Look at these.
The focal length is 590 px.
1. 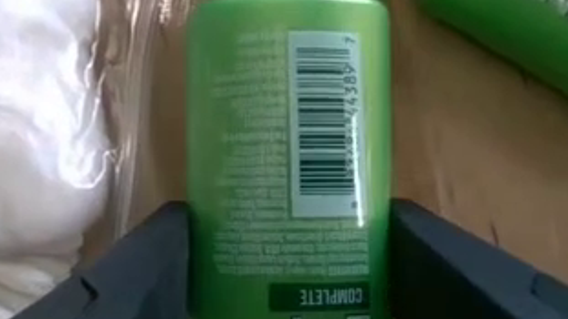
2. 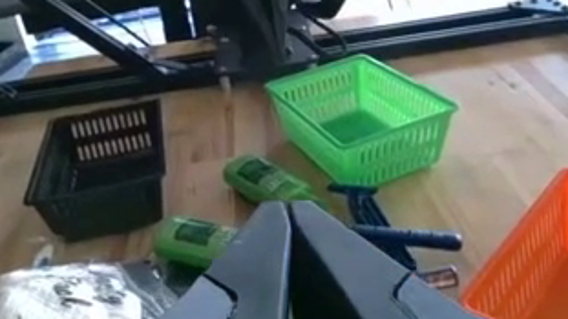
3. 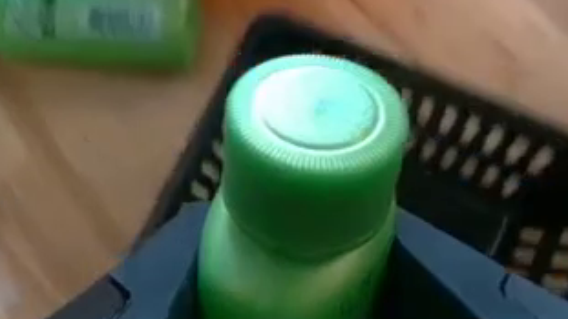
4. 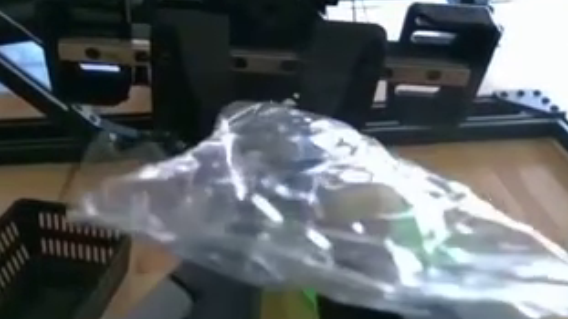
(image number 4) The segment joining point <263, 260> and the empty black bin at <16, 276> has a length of 451 millimeters.
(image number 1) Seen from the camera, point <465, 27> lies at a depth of 116 millimeters.
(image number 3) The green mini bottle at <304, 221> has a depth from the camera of 68 millimeters.
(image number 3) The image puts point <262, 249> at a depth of 74 millimeters.
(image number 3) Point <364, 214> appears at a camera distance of 70 millimeters.
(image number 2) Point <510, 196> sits 469 millimeters from the camera.
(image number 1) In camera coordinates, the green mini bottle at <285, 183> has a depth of 95 millimeters.
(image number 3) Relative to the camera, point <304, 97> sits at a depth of 69 millimeters.
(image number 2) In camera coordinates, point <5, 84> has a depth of 722 millimeters.
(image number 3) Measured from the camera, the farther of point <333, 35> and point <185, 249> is point <333, 35>.
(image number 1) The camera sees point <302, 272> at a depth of 94 millimeters.
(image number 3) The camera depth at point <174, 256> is 80 millimeters.
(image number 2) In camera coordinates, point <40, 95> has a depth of 712 millimeters.
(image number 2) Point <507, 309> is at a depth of 340 millimeters.
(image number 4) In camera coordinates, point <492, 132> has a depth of 675 millimeters.
